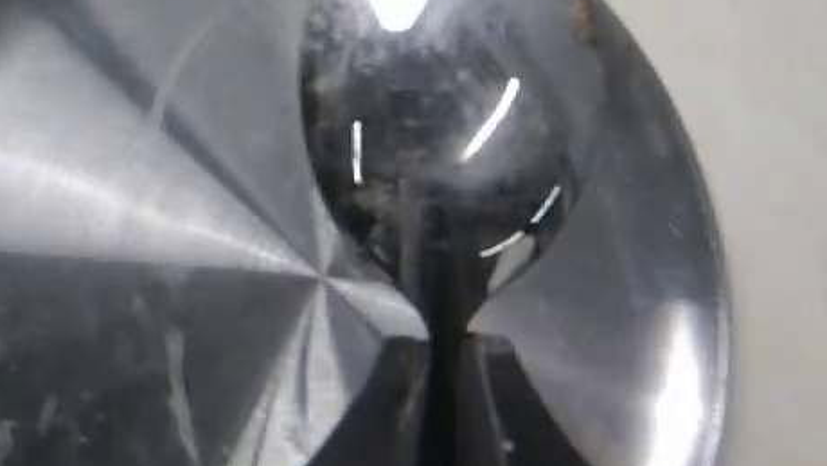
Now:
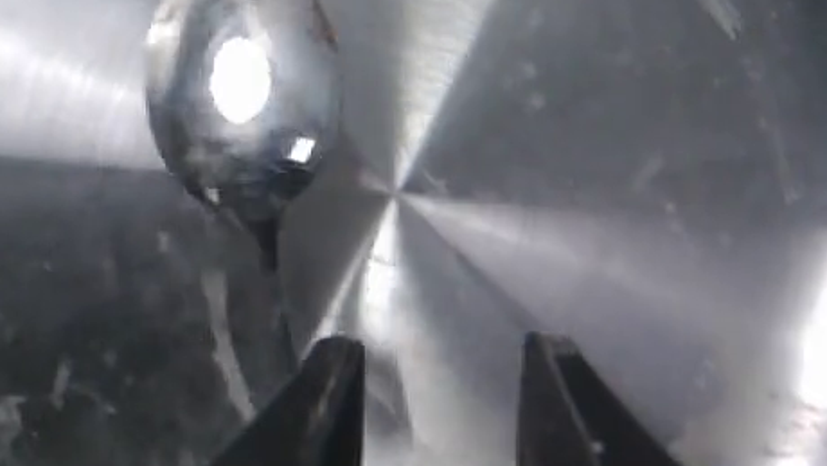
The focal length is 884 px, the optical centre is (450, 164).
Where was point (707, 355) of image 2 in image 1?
[570, 430]
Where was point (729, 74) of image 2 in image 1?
[589, 202]
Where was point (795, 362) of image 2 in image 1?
[642, 439]
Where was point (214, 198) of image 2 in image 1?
moved
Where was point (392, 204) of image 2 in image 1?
[320, 286]
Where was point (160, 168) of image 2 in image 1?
[133, 251]
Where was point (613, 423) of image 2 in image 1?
on the gripper
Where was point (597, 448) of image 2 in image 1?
on the gripper
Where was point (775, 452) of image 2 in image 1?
out of view
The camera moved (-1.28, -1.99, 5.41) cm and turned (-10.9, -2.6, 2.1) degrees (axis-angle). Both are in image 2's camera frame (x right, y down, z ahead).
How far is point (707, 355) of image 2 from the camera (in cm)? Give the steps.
In image 1: (570, 430)
Lens distortion: small
With the camera's turn undone = (570, 430) rotated by (10.9, 2.6, -2.1) degrees = (612, 251)
Shift in y = 251 − 355 = -104 px
Pixels from centre = 251 − 164 = 87 px
Depth = (focal length × move down − pixels from centre × move ahead) ÷ shift = (884 × (-1.99) − 87 × 5.41) ÷ (-104) = (-1759.16 − 470.67) ÷ (-104) = -2229.83 ÷ (-104) = 21.4 cm
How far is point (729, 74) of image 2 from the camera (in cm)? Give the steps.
In image 1: (589, 202)
Lens distortion: small
With the camera's turn undone = (589, 202) rotated by (10.9, 2.6, -2.1) degrees = (630, 26)
Shift in x = 630 − 729 = -99 px
Pixels from centre = 630 − 450 = 180 px
Depth = (focal length × move right − pixels from centre × move ahead) ÷ shift = (884 × (-1.28) − 180 × 5.41) ÷ (-99) = (-1131.52 − 973.8) ÷ (-99) = -2105.32 ÷ (-99) = 21.3 cm
